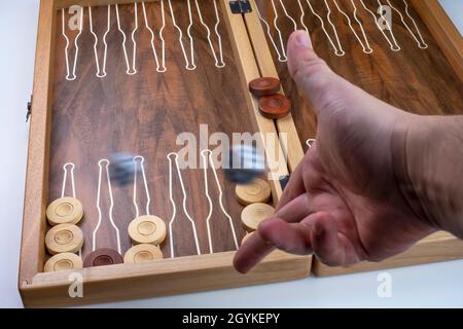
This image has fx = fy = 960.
Operator: So which is further, the dark brown checker at pixel [103, 258] or the spot at [341, 211]?
1. the spot at [341, 211]
2. the dark brown checker at pixel [103, 258]
Robot: 2
Operator: Between the spot at [244, 120] and the light wooden checker at pixel [142, 254], which is at greater depth?
1. the light wooden checker at pixel [142, 254]
2. the spot at [244, 120]
Robot: 2
Operator: From the camera, how far is the spot at [168, 11]?
1. 0.280 m
2. 1.024 m
3. 0.432 m
4. 0.665 m
Robot: 2
Operator: How far away from the viewer does the spot at [414, 71] sit?
1. 1.769 m
2. 0.947 m
Robot: 2
